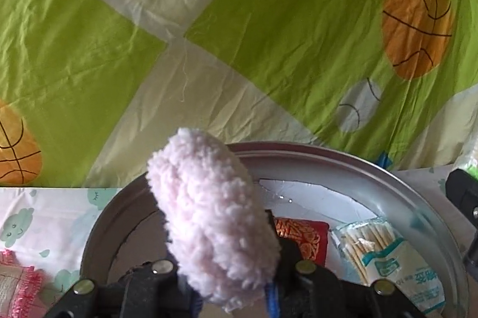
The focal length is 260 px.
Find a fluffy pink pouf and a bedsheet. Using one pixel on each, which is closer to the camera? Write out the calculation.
Fluffy pink pouf: pixel (223, 244), depth: about 6.6 cm
Bedsheet: pixel (83, 10), depth: about 17.8 cm
Depths: 6.6 < 17.8
Closer: fluffy pink pouf
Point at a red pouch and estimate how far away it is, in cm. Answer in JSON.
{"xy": [310, 234], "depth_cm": 19.2}
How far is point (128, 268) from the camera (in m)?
0.18
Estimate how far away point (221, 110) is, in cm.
28.0
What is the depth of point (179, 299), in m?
0.07
